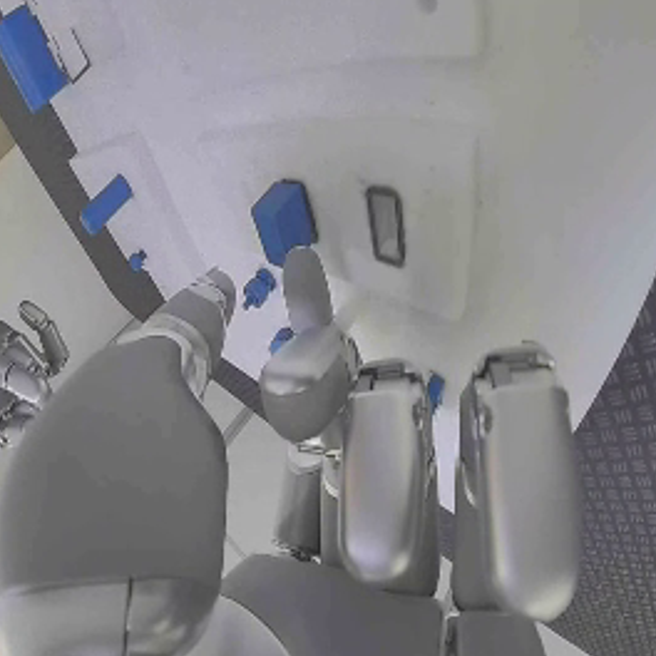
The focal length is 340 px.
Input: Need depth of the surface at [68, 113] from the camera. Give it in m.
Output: Maybe 0.204 m.
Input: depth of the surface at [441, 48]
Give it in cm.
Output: 6.4 cm or so.
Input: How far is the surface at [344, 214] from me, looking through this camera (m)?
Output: Somewhere near 0.113 m.
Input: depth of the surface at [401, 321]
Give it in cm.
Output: Close to 14.2 cm.
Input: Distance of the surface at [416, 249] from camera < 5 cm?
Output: no
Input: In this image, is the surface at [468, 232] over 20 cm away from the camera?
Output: no
